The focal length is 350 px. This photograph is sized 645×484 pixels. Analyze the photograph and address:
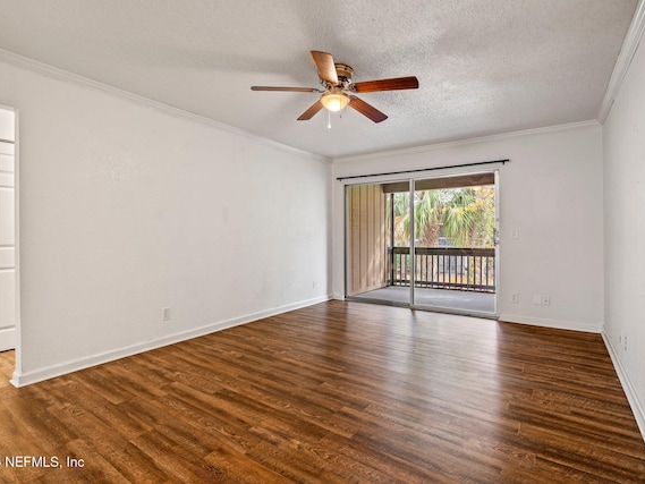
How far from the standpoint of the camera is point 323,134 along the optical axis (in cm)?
467

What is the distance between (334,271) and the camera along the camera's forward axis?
641 centimetres

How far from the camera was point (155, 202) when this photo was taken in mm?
3647

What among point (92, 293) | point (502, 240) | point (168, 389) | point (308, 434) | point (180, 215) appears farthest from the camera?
point (502, 240)

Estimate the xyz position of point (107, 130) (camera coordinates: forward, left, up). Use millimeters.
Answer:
(3232, 2000, 1032)

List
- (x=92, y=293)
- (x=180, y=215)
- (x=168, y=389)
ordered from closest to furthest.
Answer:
(x=168, y=389)
(x=92, y=293)
(x=180, y=215)

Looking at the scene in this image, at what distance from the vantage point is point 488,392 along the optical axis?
2.58 meters

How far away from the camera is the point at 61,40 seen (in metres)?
2.43

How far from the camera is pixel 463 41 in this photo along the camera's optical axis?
241 cm

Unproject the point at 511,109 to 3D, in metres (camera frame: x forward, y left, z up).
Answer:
(3.76, -2.04, 1.43)

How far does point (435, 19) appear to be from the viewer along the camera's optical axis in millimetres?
2169

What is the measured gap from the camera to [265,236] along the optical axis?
4.99 metres

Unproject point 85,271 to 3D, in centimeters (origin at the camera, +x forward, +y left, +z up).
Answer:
(310, 211, -26)

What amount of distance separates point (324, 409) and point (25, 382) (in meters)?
2.37

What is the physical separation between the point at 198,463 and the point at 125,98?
3.21 metres

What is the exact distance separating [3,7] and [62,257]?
1796 millimetres

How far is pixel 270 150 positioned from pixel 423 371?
3.59 m

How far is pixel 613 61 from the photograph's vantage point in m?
2.68

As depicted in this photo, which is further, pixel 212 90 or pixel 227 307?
pixel 227 307

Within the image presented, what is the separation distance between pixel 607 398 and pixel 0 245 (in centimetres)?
552

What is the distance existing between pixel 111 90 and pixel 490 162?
15.0 ft
